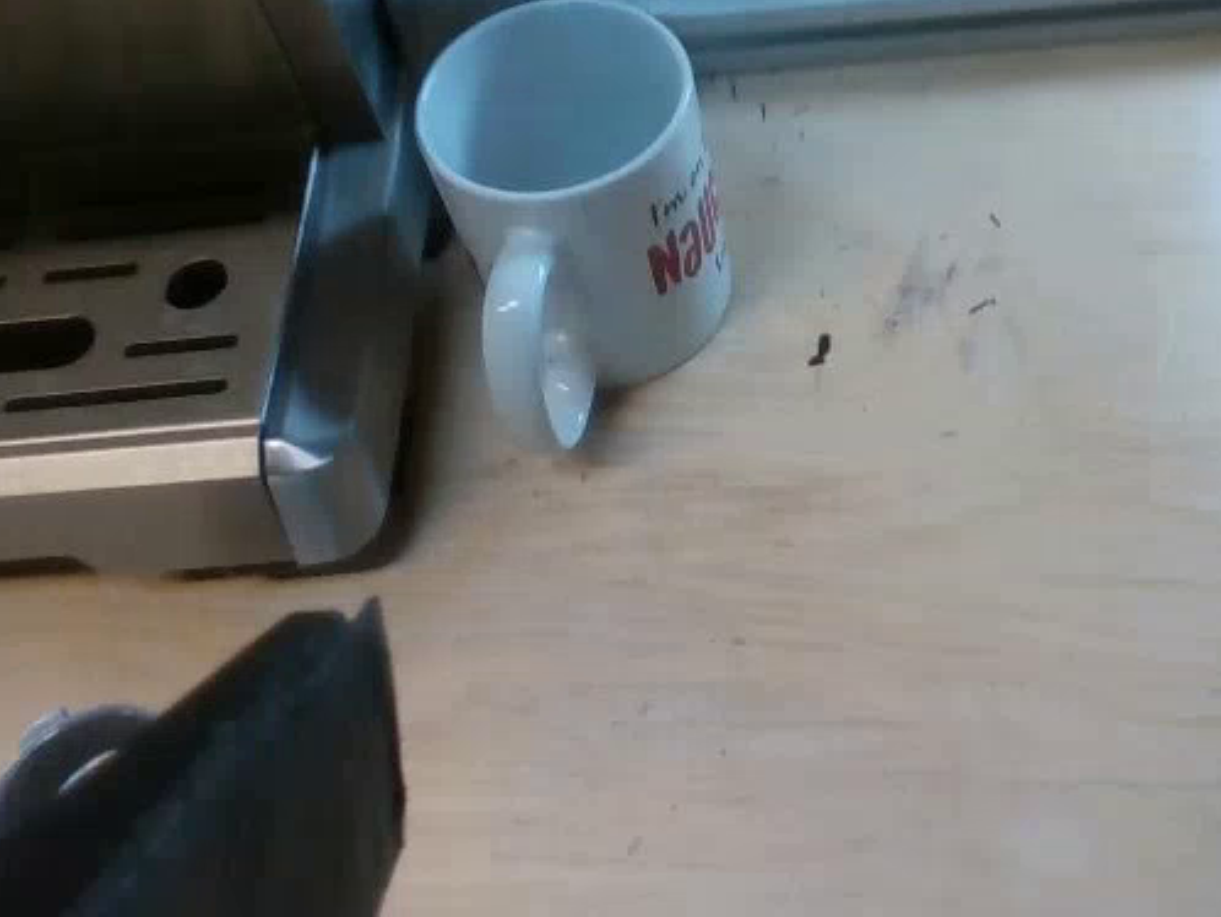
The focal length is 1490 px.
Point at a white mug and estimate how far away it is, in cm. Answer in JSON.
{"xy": [582, 194], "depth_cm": 41.4}
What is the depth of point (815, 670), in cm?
42.6
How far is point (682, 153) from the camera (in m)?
0.43
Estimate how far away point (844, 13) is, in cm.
55.5
